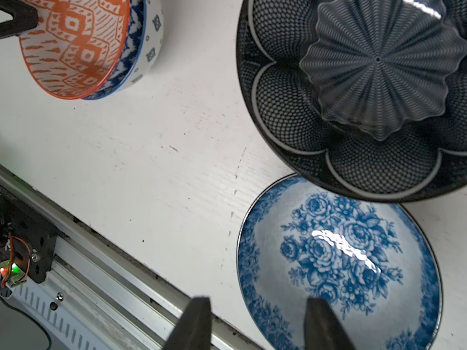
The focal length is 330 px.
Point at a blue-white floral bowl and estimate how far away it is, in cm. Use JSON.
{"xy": [336, 274], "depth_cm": 23.0}
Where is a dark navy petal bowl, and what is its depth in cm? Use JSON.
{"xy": [401, 32], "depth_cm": 15.8}
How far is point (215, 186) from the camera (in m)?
0.28
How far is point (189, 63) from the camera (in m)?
0.28
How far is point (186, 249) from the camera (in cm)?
29.3
